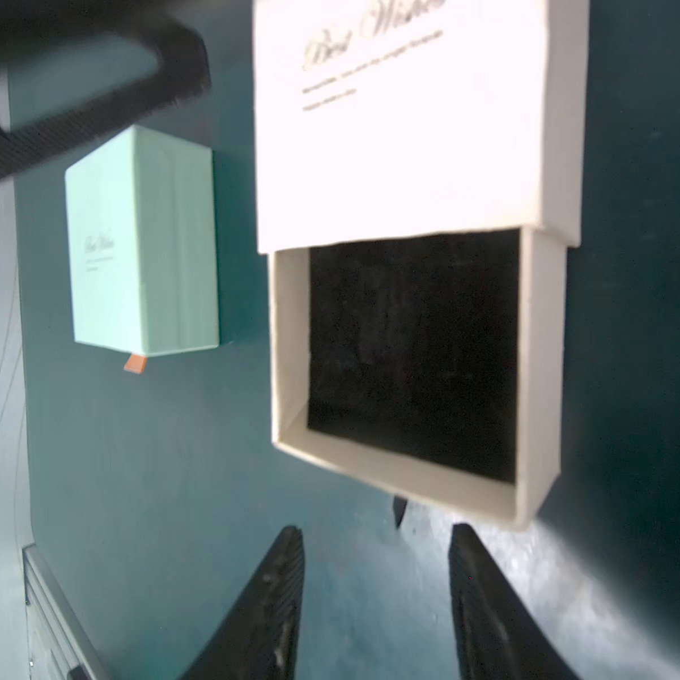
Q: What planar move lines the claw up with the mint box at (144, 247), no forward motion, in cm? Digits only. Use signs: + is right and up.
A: [-10.1, 4.5]
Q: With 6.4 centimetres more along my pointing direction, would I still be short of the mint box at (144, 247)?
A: yes
